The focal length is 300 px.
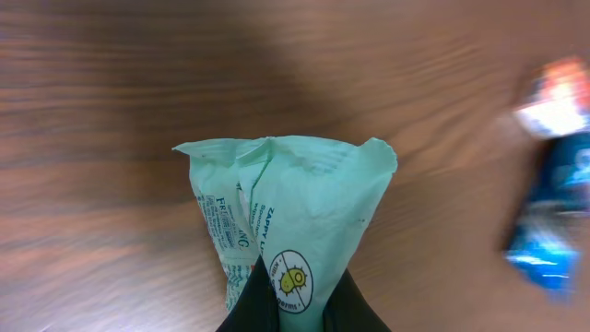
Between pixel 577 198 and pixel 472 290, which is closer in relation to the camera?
pixel 472 290

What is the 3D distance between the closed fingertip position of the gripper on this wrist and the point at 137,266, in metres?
0.10

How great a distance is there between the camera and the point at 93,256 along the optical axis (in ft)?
0.48

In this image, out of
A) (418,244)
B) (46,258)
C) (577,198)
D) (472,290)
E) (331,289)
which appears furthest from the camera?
(577,198)

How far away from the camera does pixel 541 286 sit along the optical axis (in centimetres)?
27.9

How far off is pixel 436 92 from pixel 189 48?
22.1 cm

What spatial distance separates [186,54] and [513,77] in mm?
364

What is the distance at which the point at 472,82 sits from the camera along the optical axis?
0.31 meters

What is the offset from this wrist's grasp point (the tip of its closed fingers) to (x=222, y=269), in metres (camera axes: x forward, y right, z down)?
(0.079, -0.040, 0.026)

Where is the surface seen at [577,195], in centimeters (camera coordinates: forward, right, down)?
(29.2, 28.1, 3.1)

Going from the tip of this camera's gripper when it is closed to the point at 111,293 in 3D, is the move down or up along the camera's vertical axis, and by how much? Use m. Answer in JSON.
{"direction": "down", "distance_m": 0.030}

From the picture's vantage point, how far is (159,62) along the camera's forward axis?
0.17m

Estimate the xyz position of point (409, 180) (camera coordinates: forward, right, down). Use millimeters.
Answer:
(249, 98, 13)

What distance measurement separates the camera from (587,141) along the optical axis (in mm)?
312

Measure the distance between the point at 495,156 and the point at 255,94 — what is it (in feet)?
0.86

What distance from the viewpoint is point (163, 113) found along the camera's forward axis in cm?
17.1

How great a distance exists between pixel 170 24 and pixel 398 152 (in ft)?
0.63

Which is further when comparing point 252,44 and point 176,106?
point 252,44

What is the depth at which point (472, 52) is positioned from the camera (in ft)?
1.03

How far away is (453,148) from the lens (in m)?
0.28

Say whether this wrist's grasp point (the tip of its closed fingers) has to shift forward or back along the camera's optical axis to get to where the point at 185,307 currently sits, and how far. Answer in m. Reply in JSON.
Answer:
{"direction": "forward", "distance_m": 0.068}

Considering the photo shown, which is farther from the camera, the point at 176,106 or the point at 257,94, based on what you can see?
the point at 257,94

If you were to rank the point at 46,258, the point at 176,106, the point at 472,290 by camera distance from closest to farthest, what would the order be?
the point at 46,258 → the point at 176,106 → the point at 472,290

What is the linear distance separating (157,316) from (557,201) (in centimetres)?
36.5

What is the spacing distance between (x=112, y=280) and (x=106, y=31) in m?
0.13

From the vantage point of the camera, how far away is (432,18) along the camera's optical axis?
0.29m

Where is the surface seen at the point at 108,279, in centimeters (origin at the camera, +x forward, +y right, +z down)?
(14.9, -9.2, 5.8)
